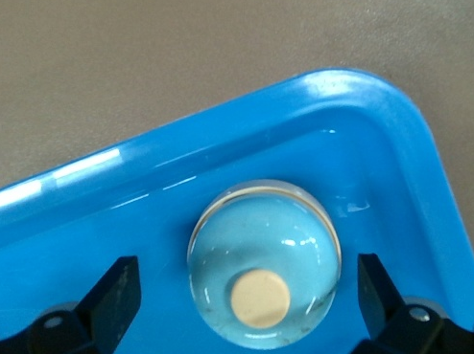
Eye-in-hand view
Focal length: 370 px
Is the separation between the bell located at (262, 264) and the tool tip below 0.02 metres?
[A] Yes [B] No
[B]
